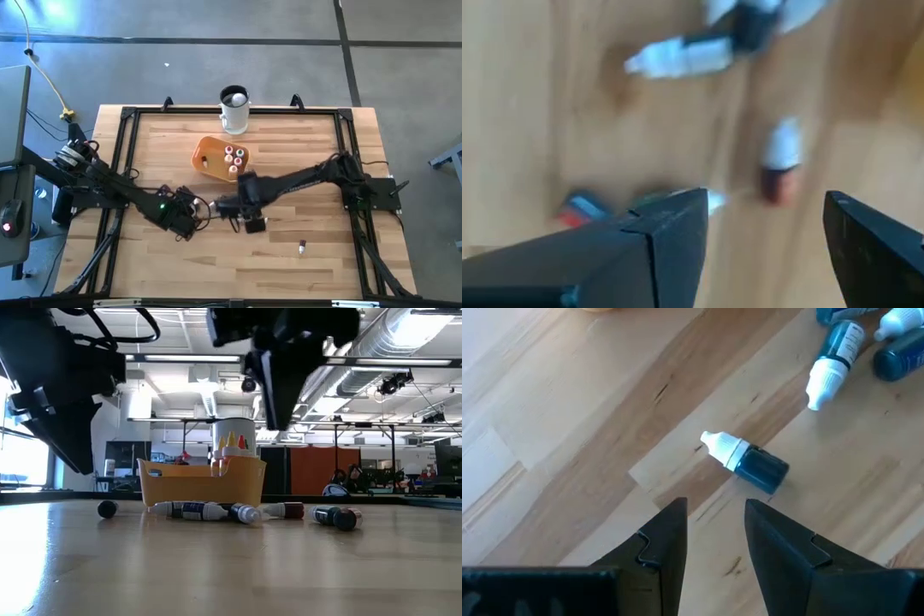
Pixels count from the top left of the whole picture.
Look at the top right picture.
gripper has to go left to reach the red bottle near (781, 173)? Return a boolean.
false
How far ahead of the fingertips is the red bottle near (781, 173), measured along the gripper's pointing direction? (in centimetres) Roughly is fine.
Around 9 cm forward.
